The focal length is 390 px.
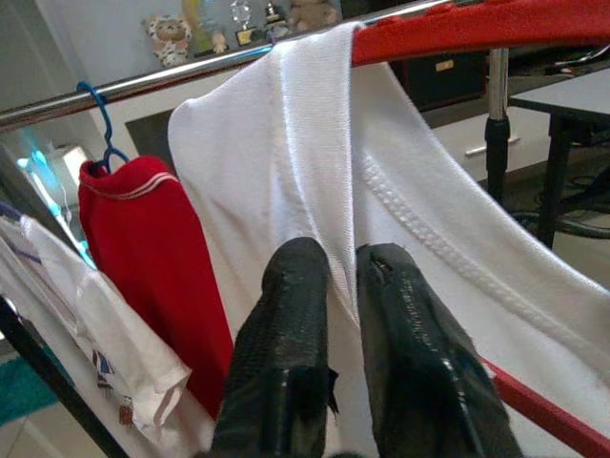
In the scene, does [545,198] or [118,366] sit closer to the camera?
[118,366]

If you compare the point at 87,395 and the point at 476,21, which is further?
the point at 87,395

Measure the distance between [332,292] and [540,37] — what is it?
2.68 inches

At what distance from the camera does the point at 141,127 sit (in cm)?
83.4

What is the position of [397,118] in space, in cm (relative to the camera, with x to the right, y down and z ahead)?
(2.4, -3.0, 10.2)

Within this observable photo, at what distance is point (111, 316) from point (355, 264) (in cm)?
41.7

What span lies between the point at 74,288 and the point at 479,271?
43.9cm

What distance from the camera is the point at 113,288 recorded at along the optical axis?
1.377 feet

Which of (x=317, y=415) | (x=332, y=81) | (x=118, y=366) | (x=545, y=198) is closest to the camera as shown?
(x=317, y=415)

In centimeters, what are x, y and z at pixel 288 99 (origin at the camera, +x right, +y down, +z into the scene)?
(-0.5, -3.2, 9.5)

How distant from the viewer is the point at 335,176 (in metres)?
0.094

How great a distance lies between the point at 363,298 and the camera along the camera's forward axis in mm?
82

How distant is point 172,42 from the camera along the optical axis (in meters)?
1.018

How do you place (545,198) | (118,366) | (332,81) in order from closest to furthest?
(332,81), (118,366), (545,198)

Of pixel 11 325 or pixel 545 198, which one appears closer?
pixel 11 325

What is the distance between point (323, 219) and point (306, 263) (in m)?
0.021

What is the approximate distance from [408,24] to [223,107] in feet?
0.200

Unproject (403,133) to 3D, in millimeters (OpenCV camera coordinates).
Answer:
(26, -26, 103)

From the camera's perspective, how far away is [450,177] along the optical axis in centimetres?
10.3

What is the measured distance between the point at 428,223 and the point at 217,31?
1.103 metres

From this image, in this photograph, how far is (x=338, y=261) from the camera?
0.093 metres

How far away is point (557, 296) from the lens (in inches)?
3.96

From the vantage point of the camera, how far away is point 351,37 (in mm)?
86
